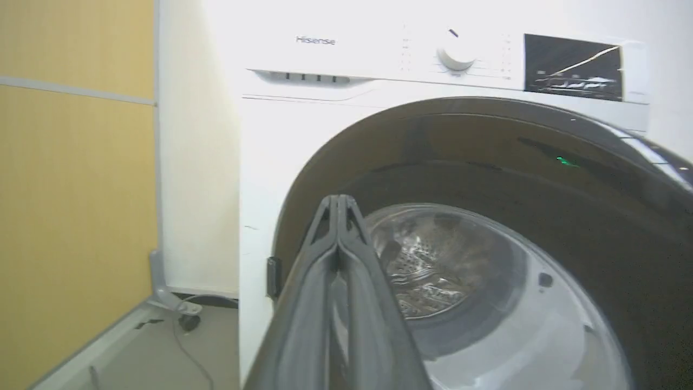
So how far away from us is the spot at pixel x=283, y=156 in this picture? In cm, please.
Around 39.5 cm.
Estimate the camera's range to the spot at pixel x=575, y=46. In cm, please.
Around 36.5 cm.
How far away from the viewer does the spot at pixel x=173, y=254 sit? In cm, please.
Around 102.3 cm.
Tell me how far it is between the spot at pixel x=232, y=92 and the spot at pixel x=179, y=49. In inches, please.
Around 8.8 in.
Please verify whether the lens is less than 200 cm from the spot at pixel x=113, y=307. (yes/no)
Yes.
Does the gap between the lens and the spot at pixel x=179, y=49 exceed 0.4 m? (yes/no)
Yes.
